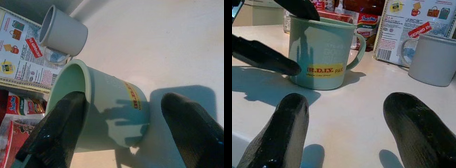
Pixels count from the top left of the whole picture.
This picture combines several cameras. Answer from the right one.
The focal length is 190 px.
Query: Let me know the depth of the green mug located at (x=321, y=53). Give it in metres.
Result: 0.214 m, roughly.
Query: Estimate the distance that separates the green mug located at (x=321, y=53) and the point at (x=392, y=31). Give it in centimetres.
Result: Roughly 26.2 cm.
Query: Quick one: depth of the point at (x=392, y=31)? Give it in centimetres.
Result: I'd estimate 42.5 cm.
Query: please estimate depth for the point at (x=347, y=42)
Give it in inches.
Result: It's 9.0 in away.
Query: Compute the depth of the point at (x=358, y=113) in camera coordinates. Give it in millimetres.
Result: Maybe 200 mm.
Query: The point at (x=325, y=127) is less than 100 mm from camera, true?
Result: no
